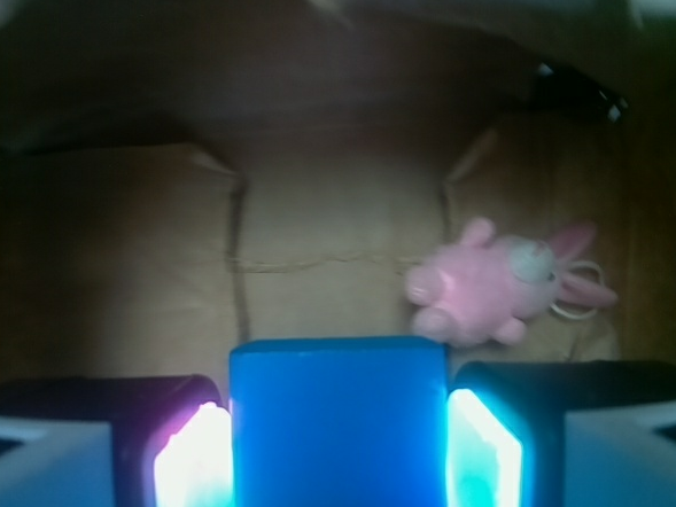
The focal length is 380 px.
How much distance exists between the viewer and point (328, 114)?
0.628 feet

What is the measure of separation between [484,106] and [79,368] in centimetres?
24.5

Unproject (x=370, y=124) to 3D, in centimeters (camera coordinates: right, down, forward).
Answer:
(1.7, -6.7, 19.8)

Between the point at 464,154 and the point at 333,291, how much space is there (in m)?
0.100

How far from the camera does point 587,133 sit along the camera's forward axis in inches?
7.98

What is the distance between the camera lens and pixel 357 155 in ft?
0.646

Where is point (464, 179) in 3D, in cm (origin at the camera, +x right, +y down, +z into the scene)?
(6.3, -3.7, 19.1)

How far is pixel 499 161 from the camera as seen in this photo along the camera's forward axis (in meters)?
0.203

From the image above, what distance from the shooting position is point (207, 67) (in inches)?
6.05

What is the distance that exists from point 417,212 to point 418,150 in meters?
0.033

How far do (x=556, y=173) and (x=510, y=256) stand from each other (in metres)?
0.070

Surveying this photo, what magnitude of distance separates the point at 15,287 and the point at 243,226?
114mm

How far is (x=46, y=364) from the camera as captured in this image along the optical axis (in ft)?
0.559

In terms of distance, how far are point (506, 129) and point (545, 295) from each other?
9.1 cm

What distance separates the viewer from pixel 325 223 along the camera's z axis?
0.634ft

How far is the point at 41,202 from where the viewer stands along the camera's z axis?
0.538ft

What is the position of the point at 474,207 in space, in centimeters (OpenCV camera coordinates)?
(7.0, -2.4, 19.8)

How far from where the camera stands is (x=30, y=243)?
16.5cm
